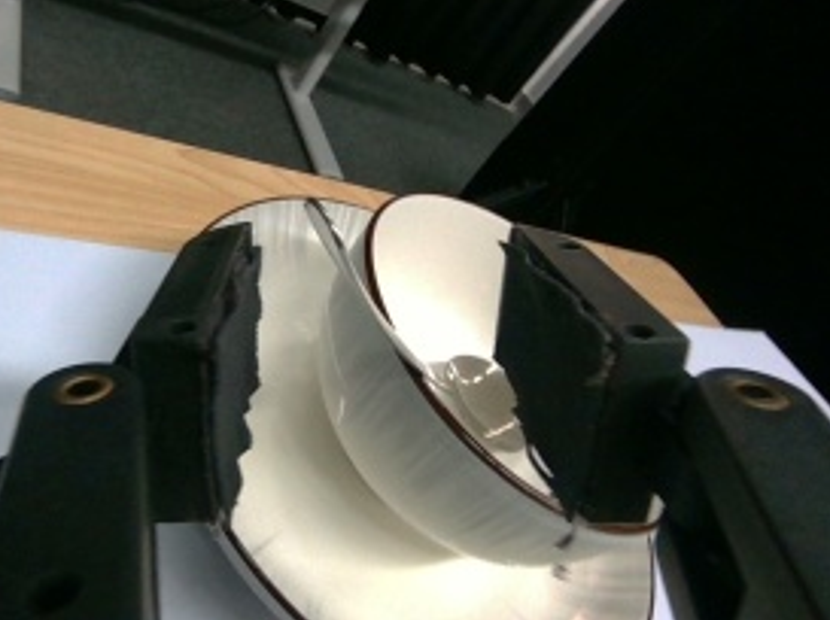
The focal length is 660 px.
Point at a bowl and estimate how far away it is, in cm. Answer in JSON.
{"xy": [451, 475], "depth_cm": 15.0}
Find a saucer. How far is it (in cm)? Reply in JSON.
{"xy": [329, 554], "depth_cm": 18.0}
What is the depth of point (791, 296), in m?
1.08
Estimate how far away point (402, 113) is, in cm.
214.1
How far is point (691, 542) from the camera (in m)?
0.07
